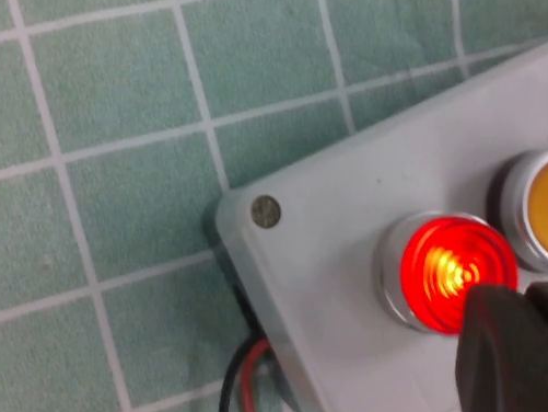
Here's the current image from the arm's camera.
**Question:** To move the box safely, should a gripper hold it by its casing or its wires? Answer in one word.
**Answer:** Casing

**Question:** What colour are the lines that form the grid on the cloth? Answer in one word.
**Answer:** White

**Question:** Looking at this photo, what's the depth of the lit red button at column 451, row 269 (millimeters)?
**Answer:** Approx. 140 mm.

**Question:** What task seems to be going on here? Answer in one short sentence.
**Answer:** A gripper seems to be pressing a button on a box.

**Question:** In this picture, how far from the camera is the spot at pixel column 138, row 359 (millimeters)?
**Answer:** Approx. 201 mm.

